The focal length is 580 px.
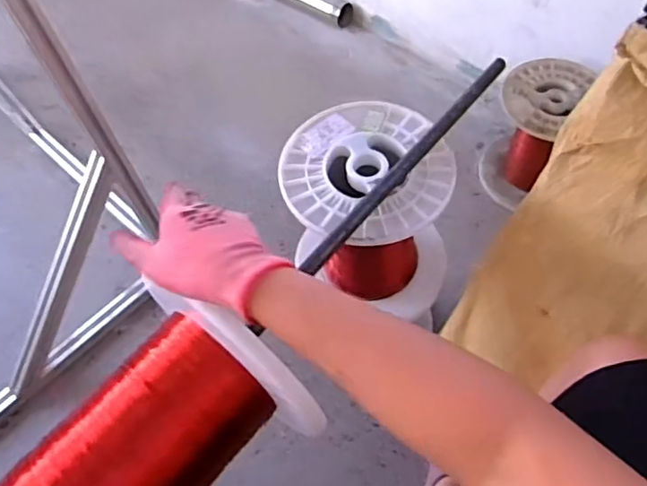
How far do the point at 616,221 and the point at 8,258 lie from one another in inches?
43.26

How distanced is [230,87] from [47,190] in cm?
43.2

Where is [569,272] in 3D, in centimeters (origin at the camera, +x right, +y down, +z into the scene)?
(27.7, 3.2, 62.9)

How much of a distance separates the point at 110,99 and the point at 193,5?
0.48 m

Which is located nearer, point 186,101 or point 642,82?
point 642,82

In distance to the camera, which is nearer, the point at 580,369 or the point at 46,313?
the point at 580,369

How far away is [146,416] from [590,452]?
325 mm

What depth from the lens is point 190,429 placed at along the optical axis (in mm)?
478

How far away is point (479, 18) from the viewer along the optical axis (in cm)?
115.2

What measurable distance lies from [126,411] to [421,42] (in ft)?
3.61

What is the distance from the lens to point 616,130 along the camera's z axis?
0.56 metres

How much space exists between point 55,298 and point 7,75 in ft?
2.01

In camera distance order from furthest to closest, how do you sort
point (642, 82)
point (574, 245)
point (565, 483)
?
point (574, 245)
point (642, 82)
point (565, 483)

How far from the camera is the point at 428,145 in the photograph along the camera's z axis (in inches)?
25.58

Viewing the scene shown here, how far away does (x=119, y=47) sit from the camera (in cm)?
135.6

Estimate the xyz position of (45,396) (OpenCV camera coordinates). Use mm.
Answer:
(-462, 254, 1031)

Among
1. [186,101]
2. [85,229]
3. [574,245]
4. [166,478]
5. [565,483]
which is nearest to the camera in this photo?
[565,483]

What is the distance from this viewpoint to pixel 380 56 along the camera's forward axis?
4.372ft

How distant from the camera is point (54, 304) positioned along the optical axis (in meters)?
0.92

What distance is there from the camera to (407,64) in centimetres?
136.4

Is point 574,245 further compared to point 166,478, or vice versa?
point 574,245

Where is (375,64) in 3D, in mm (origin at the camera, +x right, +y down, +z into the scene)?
(123, -419, 1311)

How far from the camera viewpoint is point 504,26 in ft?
3.65
